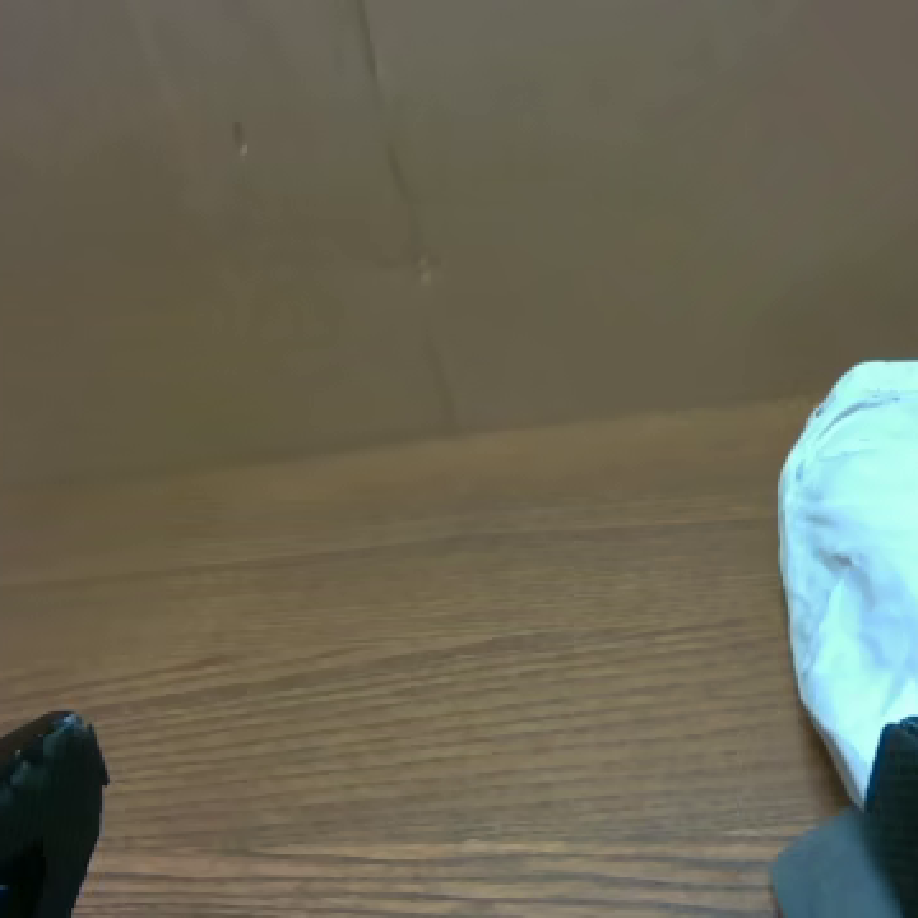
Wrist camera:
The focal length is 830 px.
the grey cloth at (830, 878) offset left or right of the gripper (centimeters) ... 10.5 to the right
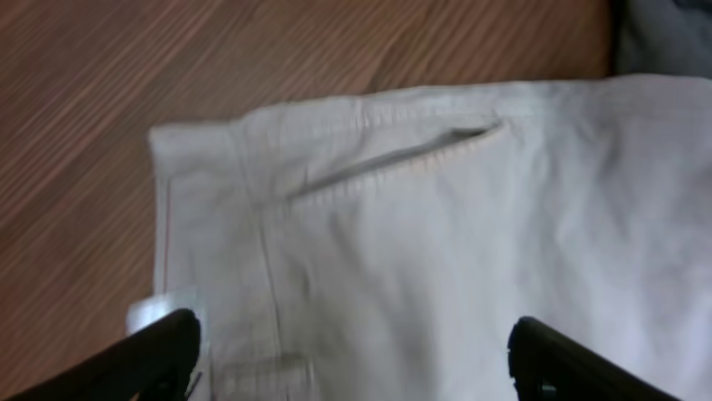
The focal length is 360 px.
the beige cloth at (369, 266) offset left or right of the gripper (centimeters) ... 0.8 to the right
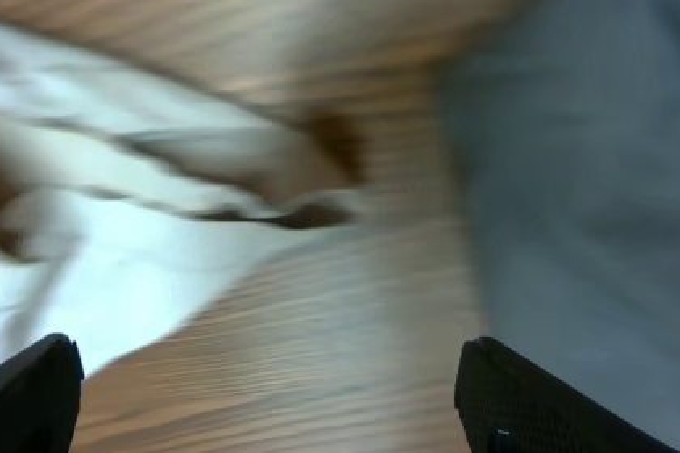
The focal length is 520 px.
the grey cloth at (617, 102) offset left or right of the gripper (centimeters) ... 12.1 to the right
